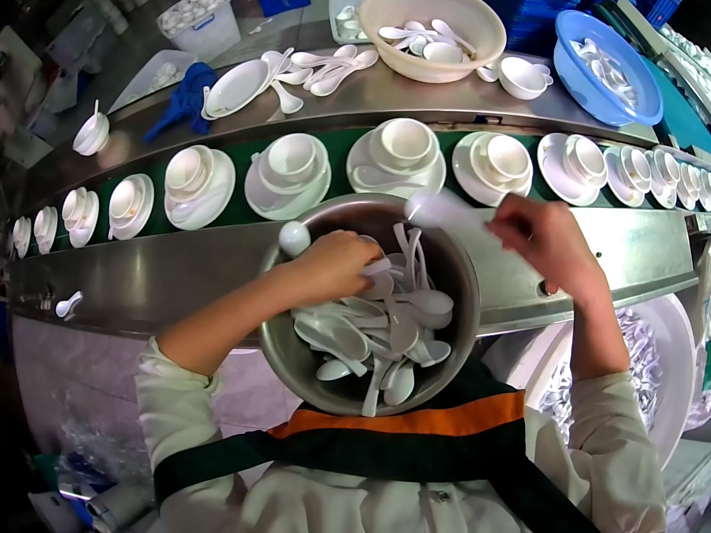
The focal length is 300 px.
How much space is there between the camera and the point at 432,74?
1.423ft

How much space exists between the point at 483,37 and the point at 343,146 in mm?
372

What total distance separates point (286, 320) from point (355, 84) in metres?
0.449

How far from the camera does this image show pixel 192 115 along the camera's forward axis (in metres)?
0.495

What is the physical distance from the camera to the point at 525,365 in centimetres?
69.2

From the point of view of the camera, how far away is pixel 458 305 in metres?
0.327

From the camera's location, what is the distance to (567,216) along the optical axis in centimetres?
20.4

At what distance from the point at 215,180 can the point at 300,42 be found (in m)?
1.821

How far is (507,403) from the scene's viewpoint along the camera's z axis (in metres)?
0.236

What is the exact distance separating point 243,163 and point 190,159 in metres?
0.108

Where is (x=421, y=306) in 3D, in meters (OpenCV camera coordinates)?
(0.076, 0.046, 0.334)

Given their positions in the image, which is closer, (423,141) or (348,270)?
(348,270)

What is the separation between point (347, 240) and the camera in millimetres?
320

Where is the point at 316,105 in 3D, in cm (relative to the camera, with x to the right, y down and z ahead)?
(-7.6, -29.3, 48.4)

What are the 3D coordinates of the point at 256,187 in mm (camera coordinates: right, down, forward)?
(-172, -135, 481)

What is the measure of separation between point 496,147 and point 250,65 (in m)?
0.493

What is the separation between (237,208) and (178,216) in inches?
5.15

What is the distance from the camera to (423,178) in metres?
0.467

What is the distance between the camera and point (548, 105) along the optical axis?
46.5 cm
